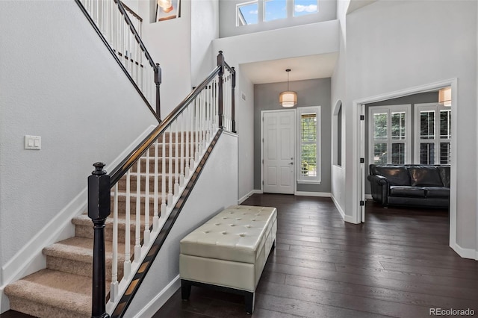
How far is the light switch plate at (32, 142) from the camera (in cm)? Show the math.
Edge pixels: (24, 142), (41, 142)
Real size ≈ 14.1 cm
Size in pixels = 41 - 24 = 17 px
Focal length ≈ 230 px
Distance = focal length · real size / size in pixels = 230 · 14.1 / 17 = 190.8 cm
